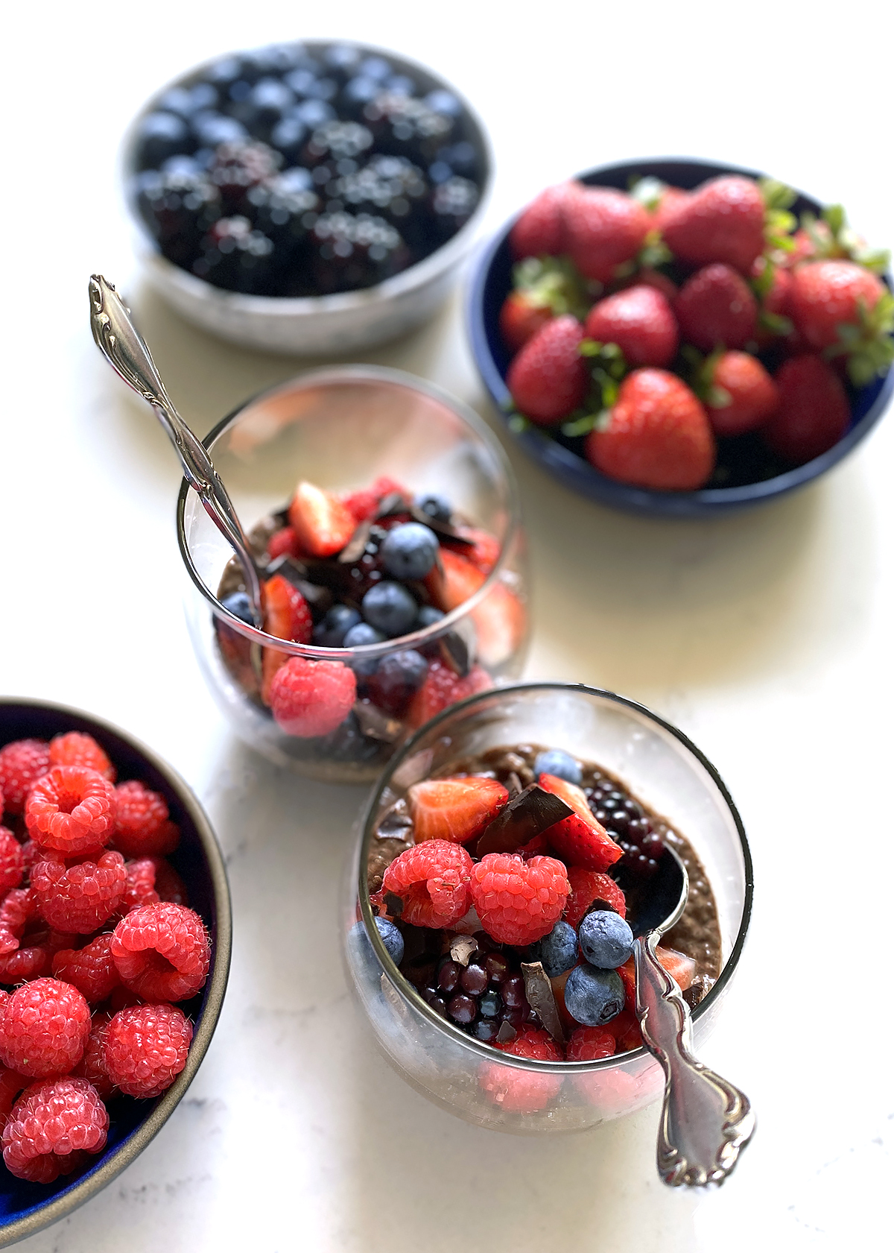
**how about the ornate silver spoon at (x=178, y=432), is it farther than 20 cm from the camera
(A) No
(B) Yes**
(B)

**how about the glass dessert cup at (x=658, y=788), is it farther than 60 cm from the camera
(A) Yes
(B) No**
(B)

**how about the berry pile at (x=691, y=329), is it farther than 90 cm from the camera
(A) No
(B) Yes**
(A)

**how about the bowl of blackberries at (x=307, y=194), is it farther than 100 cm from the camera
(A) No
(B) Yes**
(A)

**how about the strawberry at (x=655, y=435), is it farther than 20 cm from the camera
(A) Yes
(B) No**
(A)

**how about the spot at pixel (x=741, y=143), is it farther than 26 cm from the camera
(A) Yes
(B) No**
(A)

